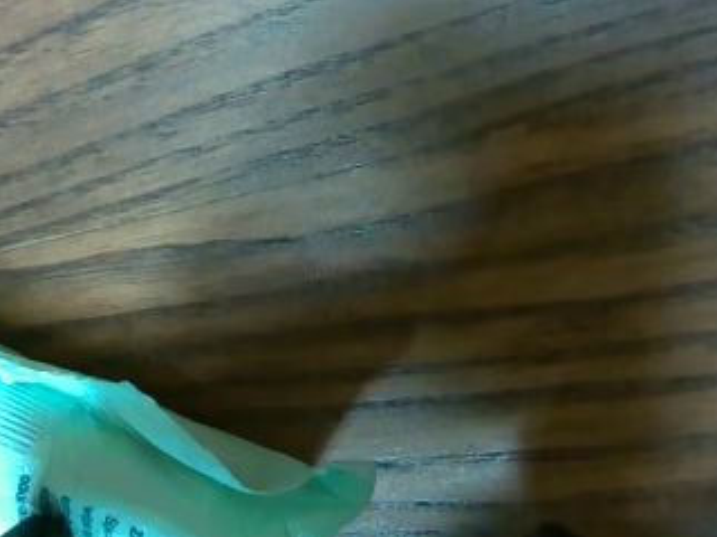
Depth check: which is nearer the camera, the point at column 308, row 381 or the point at column 92, row 477?
Options: the point at column 308, row 381 | the point at column 92, row 477
the point at column 92, row 477
Report the depth value at the point at column 240, row 399.
Options: 0.108 metres | 0.058 metres | 0.204 metres | 0.384 metres
0.108 metres
Estimate depth: the point at column 503, row 394.
Options: 0.282 metres | 0.062 metres | 0.103 metres | 0.170 metres
0.103 metres
Distance from camera to the point at column 222, row 287: does it exceed 0.06 metres?
Options: No | Yes
Yes
How far is it from the point at column 92, row 477 over to the point at column 610, row 162?
Options: 0.075 metres | 0.145 metres | 0.039 metres
0.075 metres
0.066 metres — is the point at column 30, row 193 closer than that to the camera?
Options: No | Yes
No
Please report the distance between the lens and the point at column 610, row 162.
Options: 0.094 metres | 0.135 metres
0.094 metres
